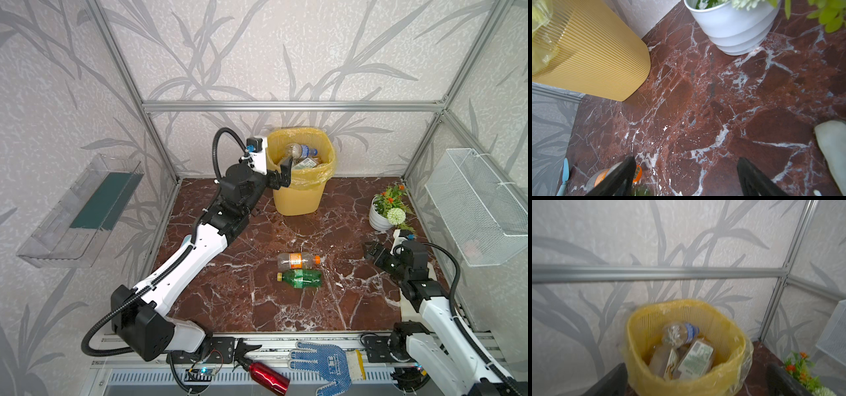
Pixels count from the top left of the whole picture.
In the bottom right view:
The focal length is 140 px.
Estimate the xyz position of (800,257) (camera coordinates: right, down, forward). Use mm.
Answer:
(517, -175, 610)

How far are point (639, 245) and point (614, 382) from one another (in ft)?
1.228

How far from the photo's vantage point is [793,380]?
7.3 centimetres

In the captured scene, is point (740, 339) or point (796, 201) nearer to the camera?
point (740, 339)

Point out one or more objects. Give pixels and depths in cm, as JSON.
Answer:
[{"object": "blue label", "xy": [690, 332], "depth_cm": 40.2}]

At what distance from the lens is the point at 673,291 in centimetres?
50.3

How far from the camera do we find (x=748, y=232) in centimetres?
51.1

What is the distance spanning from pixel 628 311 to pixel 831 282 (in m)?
0.771

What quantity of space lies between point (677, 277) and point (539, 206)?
342 millimetres

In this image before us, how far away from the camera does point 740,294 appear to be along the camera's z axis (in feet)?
2.120

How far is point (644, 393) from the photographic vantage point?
0.825ft

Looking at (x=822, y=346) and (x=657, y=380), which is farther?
(x=822, y=346)

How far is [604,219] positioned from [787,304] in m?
0.813

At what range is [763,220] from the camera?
51.2 centimetres

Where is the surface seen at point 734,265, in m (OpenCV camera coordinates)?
(0.186, -0.125, 0.556)

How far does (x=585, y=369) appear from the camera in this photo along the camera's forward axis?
1.631ft

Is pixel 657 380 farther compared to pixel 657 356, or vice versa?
pixel 657 356

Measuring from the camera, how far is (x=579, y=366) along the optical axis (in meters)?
0.485
